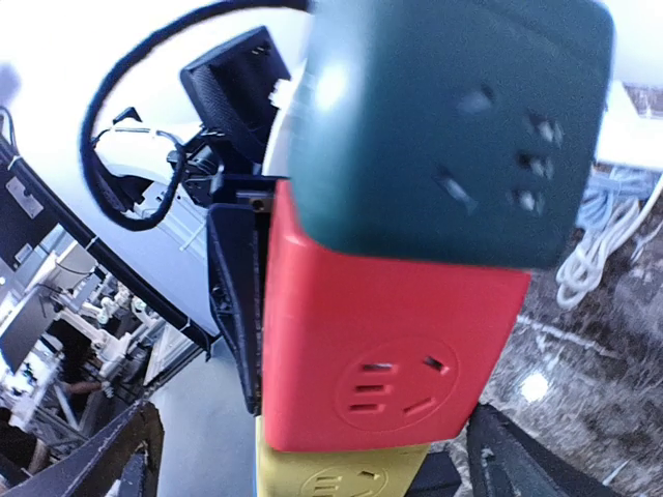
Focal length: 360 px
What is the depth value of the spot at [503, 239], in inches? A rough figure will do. 2
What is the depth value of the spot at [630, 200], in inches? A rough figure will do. 11
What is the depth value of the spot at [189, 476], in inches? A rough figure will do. 19
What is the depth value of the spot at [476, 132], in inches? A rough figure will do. 2
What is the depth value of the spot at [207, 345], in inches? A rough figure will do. 31
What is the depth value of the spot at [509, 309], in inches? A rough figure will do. 3
